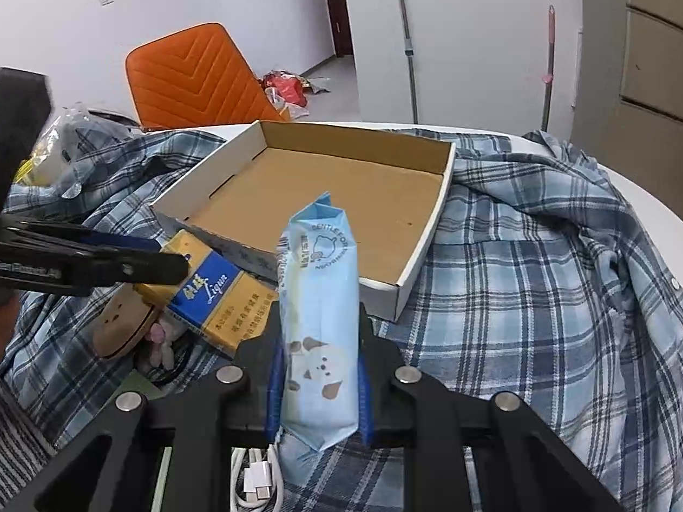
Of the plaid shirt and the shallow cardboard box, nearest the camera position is the plaid shirt.
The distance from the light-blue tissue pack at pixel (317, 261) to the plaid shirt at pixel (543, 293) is twenty centimetres.
